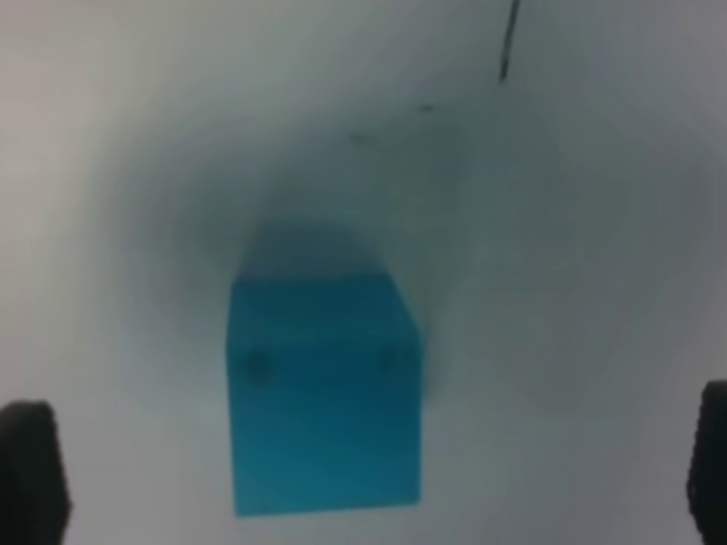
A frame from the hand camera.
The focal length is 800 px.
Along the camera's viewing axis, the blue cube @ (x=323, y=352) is 15.7 cm out.
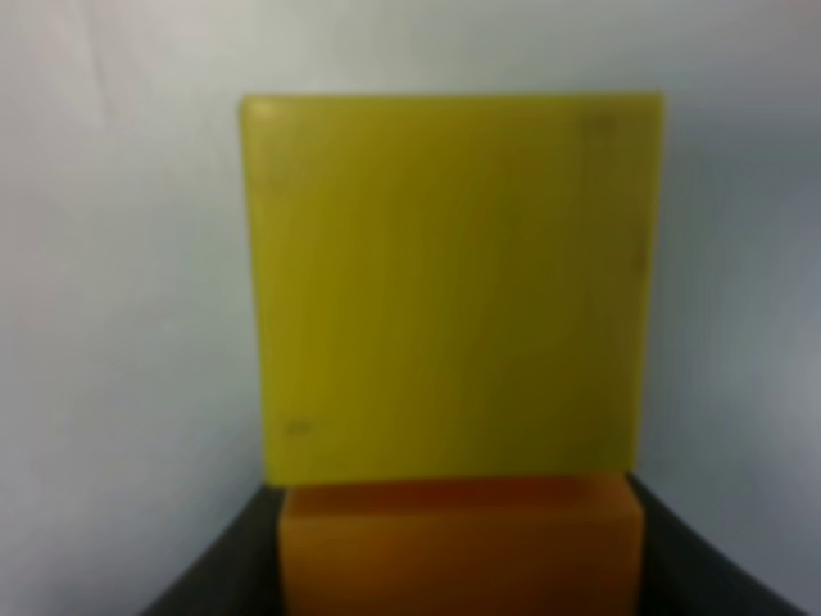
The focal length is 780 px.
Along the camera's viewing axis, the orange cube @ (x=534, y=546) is 9.3 cm out.
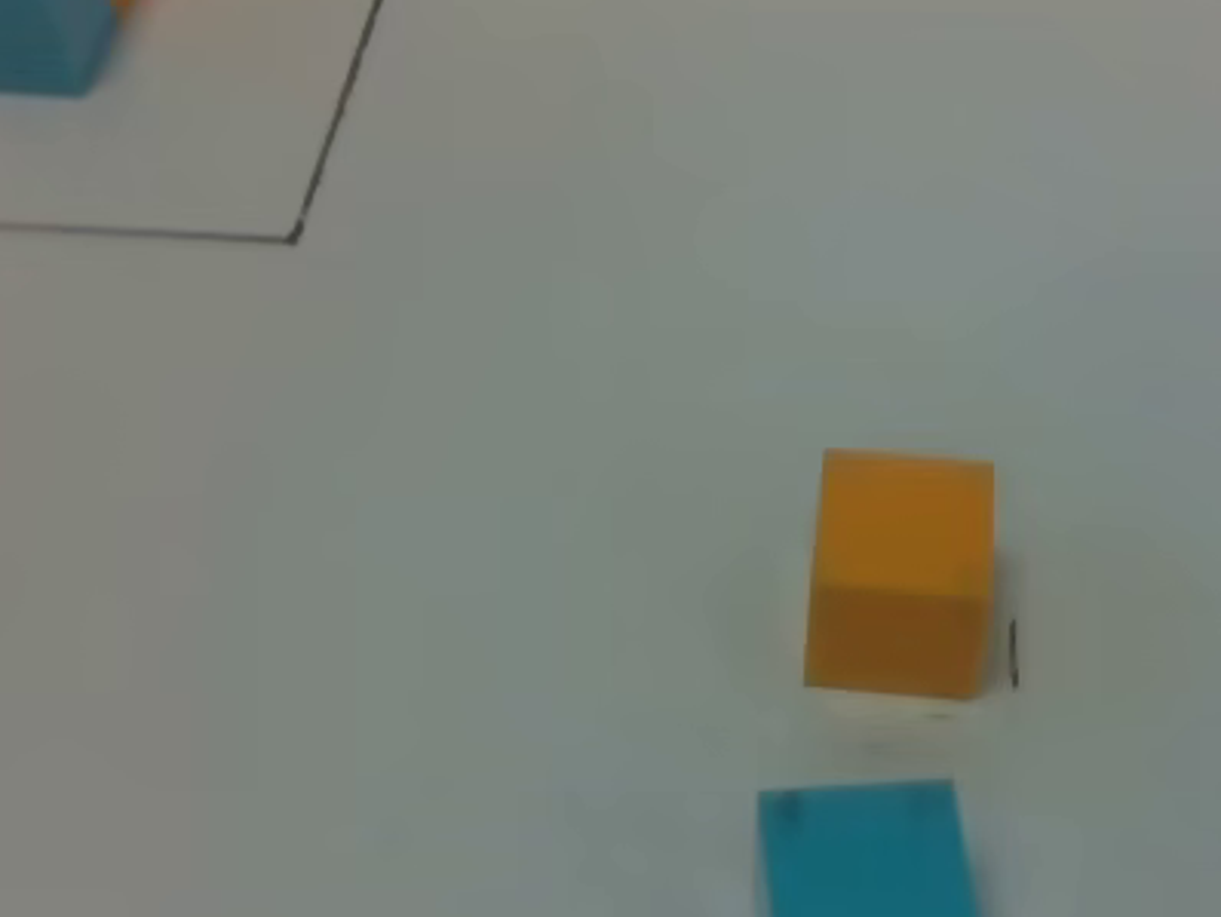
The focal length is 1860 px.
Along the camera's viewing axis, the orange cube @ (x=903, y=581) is 40.3 cm out.
